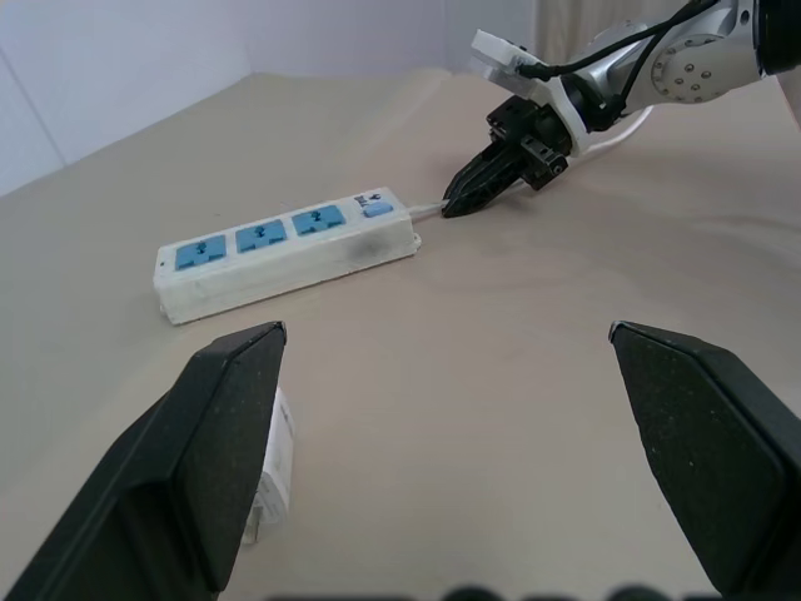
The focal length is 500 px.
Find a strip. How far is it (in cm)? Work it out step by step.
Location: (285, 247)
Edge pixels: (155, 290), (410, 217)
Span in pixels = sqrt((410 - 155)**2 + (290 - 217)**2) = 265 px
Physical span ~ 17.0 cm
Distance = focal length * physical span / span in pixels = 500 * 17.0 / 265 = 32.1 cm
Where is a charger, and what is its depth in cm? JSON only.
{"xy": [273, 466], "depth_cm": 20.3}
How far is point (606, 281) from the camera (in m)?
0.298
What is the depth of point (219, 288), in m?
0.317
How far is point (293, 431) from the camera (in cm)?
23.9
